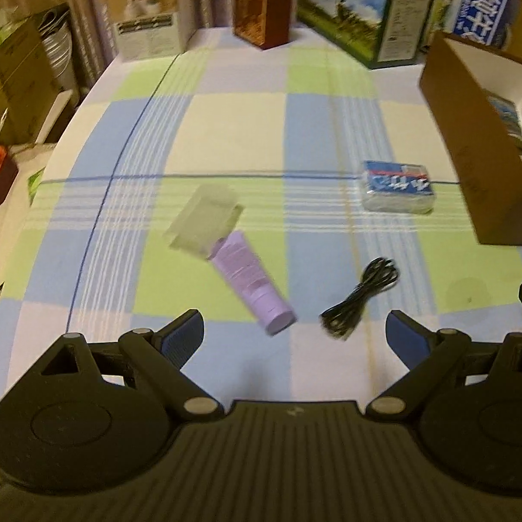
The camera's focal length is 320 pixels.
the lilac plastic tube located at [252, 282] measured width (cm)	3.0
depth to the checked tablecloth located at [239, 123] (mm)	409
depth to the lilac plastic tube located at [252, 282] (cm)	26.5
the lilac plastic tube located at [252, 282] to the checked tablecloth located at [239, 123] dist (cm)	24.2
